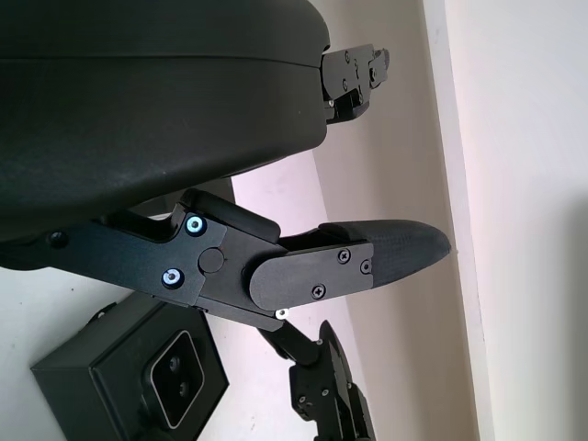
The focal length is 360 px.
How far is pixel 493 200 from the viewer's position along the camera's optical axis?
0.497m

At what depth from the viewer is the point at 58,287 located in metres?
0.158

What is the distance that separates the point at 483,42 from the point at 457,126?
0.328ft

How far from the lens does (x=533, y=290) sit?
1.750 feet

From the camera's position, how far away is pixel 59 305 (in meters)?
0.157

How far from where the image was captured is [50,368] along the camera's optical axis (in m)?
0.140

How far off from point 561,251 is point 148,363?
55.8 cm

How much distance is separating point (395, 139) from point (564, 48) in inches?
8.26

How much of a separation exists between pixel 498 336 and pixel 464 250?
0.602 feet

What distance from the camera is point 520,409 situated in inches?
24.52

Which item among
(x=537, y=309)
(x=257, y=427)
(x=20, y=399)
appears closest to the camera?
(x=20, y=399)

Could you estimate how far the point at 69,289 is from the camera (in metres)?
0.162

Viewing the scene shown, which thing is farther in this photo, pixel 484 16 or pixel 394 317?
pixel 394 317

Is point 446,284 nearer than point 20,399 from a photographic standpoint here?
No

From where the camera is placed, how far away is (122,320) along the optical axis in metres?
0.163

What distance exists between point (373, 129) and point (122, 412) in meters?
0.436

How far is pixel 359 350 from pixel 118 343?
58.0 cm

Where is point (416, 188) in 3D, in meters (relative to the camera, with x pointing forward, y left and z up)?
(0.504, -0.173, 0.040)

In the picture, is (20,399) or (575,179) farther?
(575,179)

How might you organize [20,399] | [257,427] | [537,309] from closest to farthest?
1. [20,399]
2. [257,427]
3. [537,309]

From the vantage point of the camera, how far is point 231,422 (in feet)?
1.014

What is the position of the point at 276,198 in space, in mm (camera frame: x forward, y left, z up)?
(390, 19, 20)

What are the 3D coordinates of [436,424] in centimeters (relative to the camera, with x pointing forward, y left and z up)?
(68.4, -27.5, -39.7)
